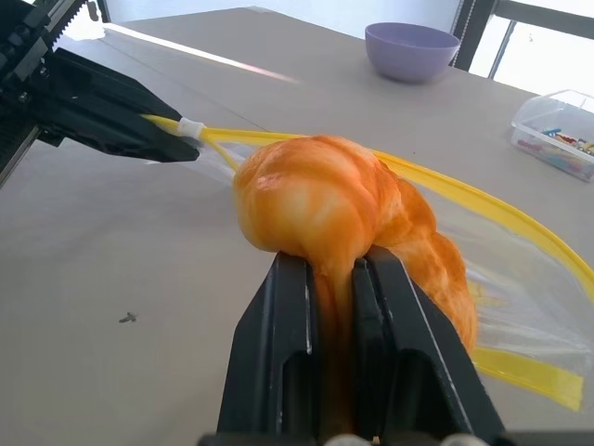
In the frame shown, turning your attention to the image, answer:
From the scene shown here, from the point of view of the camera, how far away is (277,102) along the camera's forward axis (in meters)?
0.442

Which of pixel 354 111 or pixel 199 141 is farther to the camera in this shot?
pixel 354 111

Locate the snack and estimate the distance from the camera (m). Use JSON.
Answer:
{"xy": [325, 205], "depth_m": 0.073}

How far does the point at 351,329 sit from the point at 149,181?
263mm

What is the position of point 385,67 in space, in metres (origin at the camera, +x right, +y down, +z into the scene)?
(0.132, -0.221, 0.519)

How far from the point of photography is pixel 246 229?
8.3 centimetres

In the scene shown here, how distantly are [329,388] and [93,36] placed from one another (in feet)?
2.274

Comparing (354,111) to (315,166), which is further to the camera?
(354,111)

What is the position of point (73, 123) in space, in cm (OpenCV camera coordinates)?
(-9.5, -4.3, 15.6)

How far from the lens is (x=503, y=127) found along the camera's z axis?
1.447ft

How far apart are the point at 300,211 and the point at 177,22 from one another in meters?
0.755

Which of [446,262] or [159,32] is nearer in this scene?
[446,262]

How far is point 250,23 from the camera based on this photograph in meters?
0.726

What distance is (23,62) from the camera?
0.142 m

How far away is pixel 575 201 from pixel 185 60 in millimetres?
510

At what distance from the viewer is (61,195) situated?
0.888 ft

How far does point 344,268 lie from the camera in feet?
0.238

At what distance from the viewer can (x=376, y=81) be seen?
529 mm
